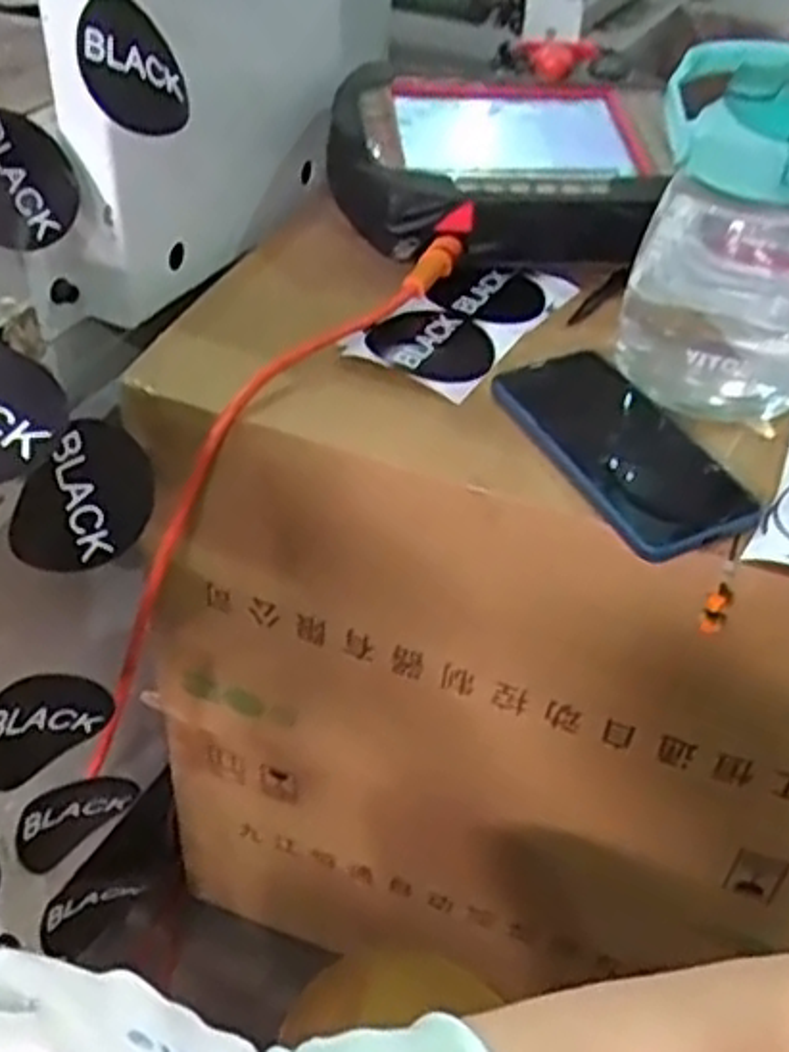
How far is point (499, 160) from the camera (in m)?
0.760
